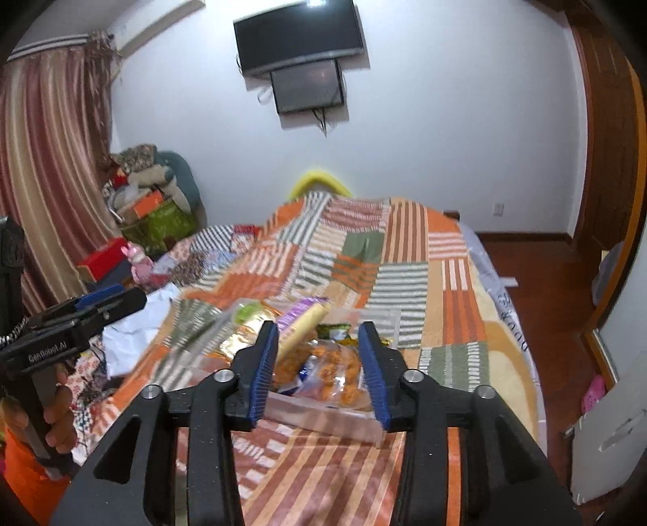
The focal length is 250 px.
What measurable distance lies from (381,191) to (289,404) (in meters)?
1.480

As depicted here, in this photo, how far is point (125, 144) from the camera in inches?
58.15

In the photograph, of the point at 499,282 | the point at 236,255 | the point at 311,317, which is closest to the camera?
the point at 311,317

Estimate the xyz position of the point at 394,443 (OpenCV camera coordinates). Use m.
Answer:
(0.088, 0.194, 0.218)

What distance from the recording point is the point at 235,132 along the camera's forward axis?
1387mm

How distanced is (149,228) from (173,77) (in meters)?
1.112

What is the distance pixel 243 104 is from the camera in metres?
1.272

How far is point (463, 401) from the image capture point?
6.0 centimetres

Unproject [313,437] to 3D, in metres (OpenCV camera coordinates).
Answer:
(-0.003, 0.193, 0.239)

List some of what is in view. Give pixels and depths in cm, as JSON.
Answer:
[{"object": "roll pack", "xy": [301, 327], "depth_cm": 26.6}, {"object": "green pea packet", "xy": [333, 330], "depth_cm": 32.0}, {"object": "bin", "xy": [324, 421], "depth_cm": 21.7}]

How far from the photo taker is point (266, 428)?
0.253 metres

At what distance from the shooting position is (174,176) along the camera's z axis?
144.8 cm

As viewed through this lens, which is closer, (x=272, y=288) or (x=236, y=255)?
(x=272, y=288)

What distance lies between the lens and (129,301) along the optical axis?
0.141 meters

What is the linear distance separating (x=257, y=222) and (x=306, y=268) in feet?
4.139

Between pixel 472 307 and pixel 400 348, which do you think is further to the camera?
pixel 472 307

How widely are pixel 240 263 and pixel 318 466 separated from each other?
0.563m

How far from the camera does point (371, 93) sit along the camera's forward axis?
114.0cm
